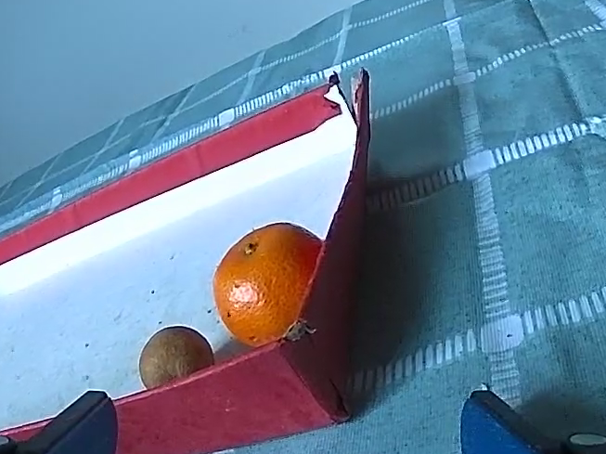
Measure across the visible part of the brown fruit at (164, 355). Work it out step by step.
Real size ≈ 2.6 cm
Opposite edges: (139, 366), (206, 339)
Size in the image = √((206 − 139)² + (366 − 339)²) = 72 px
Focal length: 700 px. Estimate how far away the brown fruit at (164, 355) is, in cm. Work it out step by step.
Depth = focal length × real size / size in the image = 700 × 2.6 / 72 = 25.3 cm
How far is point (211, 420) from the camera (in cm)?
20.2
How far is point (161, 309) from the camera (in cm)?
31.2
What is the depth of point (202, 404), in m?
0.20
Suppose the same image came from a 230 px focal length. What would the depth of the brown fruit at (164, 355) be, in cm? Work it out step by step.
Depth = focal length × real size / size in the image = 230 × 2.6 / 72 = 8.3 cm
